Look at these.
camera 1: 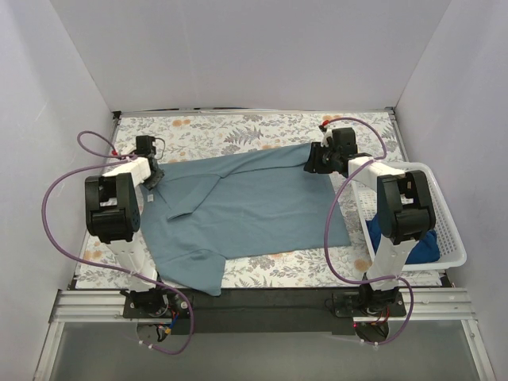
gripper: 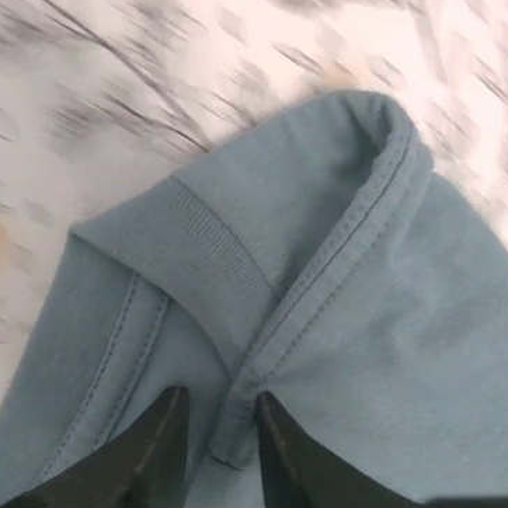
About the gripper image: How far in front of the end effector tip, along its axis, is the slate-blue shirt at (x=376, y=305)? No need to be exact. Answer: about 2 cm
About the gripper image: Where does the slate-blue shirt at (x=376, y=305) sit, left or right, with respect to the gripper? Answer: right
